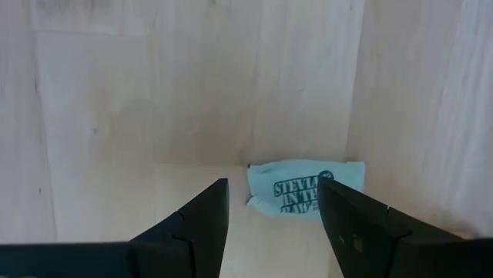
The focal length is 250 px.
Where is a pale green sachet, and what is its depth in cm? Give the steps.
Location: (306, 191)
Opposite edges: (303, 218), (306, 160)
Size in the image = √((306 - 303)² + (218 - 160)²) = 58 px
Physical size ≈ 2.9 cm
Depth = focal length · physical size / size in the image = 250 · 2.9 / 58 = 12.5 cm
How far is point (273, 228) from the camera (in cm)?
12.2
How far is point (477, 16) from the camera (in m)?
0.11
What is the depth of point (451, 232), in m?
0.13
